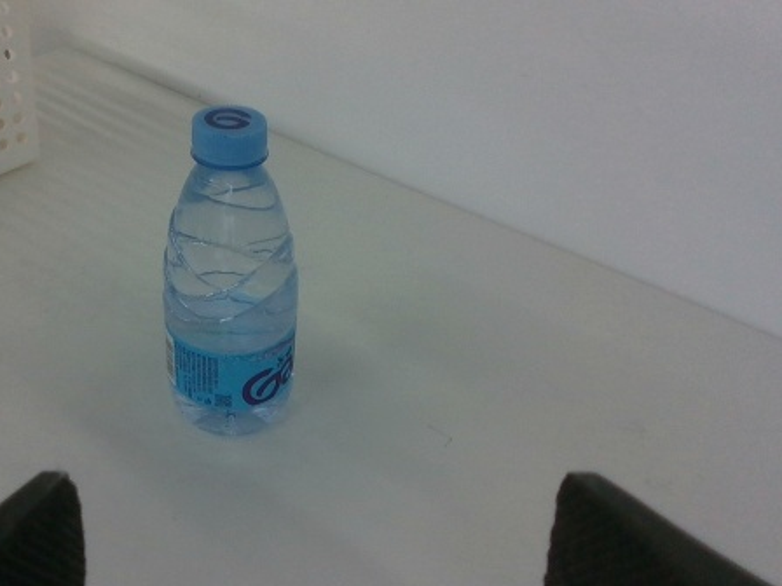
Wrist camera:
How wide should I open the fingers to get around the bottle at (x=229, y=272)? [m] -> 0.062 metres
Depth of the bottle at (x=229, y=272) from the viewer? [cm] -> 34.4 centimetres
